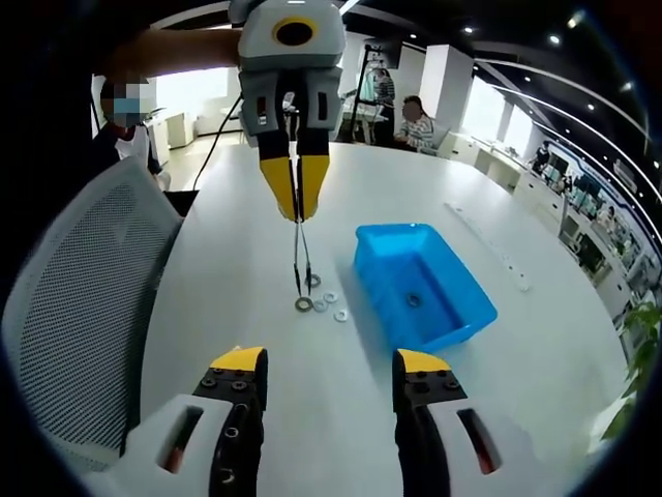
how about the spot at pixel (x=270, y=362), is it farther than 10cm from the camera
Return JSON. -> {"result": true}
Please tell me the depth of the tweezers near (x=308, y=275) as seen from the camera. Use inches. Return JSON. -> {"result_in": 10.4}
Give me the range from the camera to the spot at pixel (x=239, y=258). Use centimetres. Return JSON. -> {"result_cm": 27.3}
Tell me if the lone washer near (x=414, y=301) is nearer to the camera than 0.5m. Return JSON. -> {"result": true}
